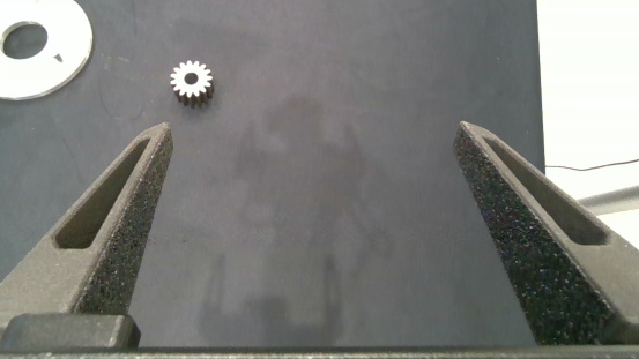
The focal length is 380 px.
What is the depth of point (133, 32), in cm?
42.6
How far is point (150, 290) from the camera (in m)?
0.343
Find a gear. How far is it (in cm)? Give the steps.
Position in the image: (193, 85)
Edge pixels: (185, 64), (200, 104)
Size in pixels = sqrt((200 - 185)^2 + (104 - 64)^2) = 43 px
Physical size: about 4.5 cm
Distance from the camera = focal length * physical size / size in pixels = 380 * 4.5 / 43 = 39.8 cm
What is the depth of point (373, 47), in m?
0.441
